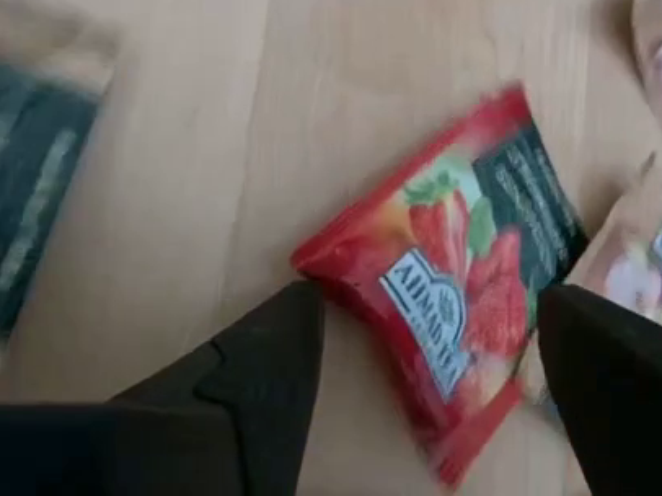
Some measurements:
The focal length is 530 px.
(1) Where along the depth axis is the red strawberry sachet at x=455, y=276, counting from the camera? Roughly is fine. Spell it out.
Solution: four inches
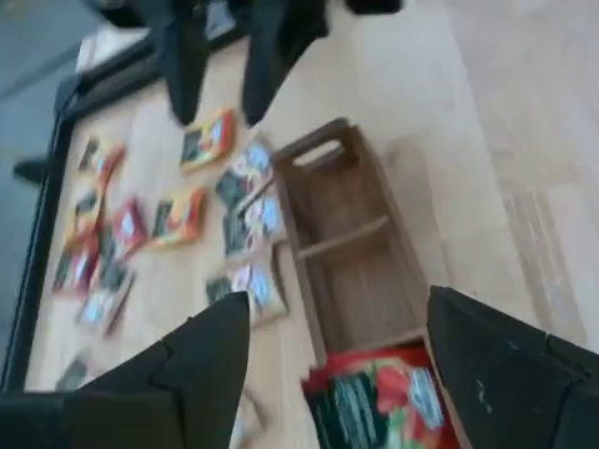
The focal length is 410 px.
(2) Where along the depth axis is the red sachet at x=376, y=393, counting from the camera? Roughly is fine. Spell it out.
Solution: nine inches
